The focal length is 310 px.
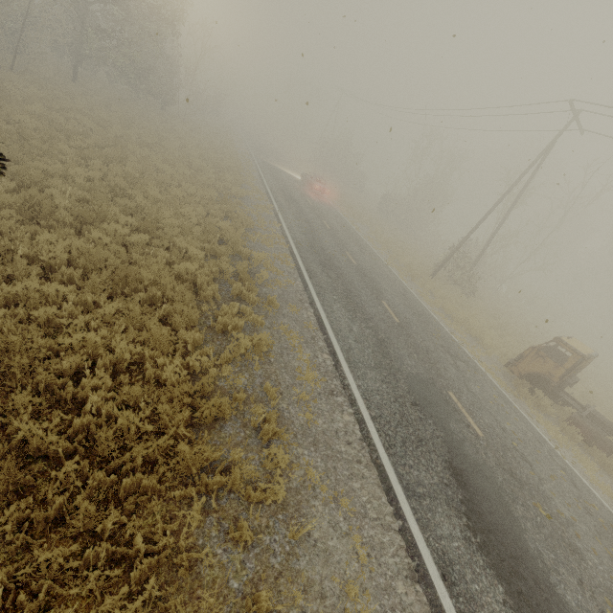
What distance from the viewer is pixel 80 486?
12.5 feet

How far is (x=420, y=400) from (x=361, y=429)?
96.2 inches

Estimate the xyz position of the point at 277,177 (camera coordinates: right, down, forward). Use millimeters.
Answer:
(-2617, -11539, 27453)

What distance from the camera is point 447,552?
5.14 meters

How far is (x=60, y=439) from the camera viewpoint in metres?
4.37

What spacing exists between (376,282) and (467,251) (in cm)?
1207

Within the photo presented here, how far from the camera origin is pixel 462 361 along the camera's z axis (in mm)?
11906

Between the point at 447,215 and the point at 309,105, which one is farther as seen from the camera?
the point at 447,215

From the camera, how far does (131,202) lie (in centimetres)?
1025

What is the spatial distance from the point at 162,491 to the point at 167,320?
13.0ft

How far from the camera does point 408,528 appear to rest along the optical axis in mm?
5250

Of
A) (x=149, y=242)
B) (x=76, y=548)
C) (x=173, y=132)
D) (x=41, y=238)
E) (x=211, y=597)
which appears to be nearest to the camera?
(x=76, y=548)

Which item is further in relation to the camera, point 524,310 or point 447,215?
point 447,215

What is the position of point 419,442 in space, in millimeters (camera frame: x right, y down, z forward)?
(2575, 3100, 7012)

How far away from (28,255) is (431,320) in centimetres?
1429

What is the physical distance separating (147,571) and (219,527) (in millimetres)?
991

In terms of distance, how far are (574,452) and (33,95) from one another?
27.1m

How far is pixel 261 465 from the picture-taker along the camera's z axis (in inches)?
203

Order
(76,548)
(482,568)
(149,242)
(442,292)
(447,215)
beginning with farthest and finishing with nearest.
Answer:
(447,215)
(442,292)
(149,242)
(482,568)
(76,548)

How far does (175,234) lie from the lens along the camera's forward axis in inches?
403

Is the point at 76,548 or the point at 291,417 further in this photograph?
the point at 291,417

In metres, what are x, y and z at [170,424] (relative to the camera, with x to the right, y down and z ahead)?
(-2.08, 1.82, 4.71)

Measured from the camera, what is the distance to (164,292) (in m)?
7.61
